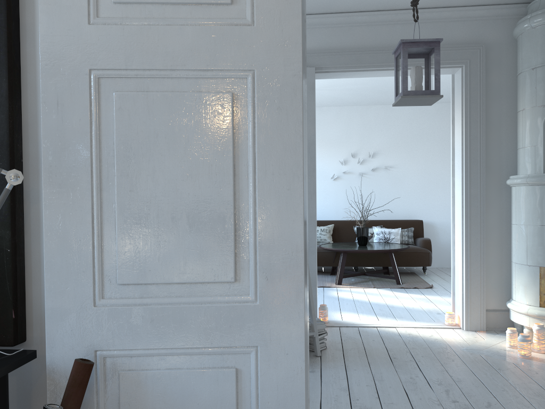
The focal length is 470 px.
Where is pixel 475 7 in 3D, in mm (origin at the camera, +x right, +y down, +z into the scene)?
(1731, -1760, 4035)

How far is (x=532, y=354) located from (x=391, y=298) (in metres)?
2.15

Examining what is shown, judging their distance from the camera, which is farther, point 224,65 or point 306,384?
point 306,384

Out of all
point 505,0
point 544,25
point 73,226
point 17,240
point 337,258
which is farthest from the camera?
point 337,258

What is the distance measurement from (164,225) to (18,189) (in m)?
0.49

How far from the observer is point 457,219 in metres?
4.31

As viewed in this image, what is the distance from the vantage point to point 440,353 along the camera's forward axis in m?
3.55

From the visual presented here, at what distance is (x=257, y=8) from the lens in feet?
3.99

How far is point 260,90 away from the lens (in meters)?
1.22

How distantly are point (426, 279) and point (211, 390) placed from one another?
6149 mm

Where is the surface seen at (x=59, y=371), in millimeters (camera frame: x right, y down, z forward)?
(-546, 405, 1208)

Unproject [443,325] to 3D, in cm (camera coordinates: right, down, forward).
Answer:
(156, 102, 429)

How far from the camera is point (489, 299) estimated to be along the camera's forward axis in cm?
418

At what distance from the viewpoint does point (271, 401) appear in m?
1.24

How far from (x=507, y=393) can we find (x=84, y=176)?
272 centimetres

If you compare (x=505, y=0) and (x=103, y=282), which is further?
(x=505, y=0)

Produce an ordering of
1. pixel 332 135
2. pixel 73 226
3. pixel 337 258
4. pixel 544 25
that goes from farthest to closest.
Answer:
pixel 332 135 → pixel 337 258 → pixel 544 25 → pixel 73 226

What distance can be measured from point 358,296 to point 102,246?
4.80 meters

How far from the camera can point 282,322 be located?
1236mm

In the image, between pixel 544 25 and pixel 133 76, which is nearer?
pixel 133 76

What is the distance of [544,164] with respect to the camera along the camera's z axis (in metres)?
3.67

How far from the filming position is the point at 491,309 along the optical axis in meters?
4.18

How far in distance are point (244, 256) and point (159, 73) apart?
20.5 inches
